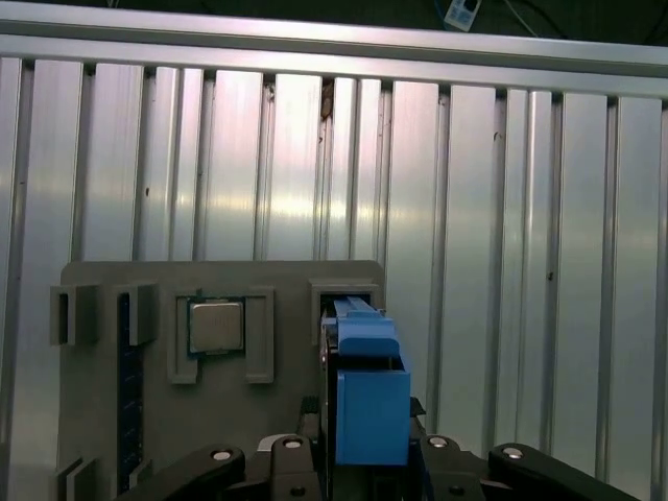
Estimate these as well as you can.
Range to the surface at <94, 162> in m? Answer: Approximately 0.274 meters.
What distance separates the surface at <333, 60> from the surface at <94, 162> in m? Answer: About 0.175 meters, straight-line.
How far does the camera sit from the surface at <547, 314> in m? Answer: Somewhere near 0.285 meters.
Not the pixel distance, the real one: how far is the surface at <481, 355> from the surface at <160, 450> in m? Answer: It's about 0.220 meters.
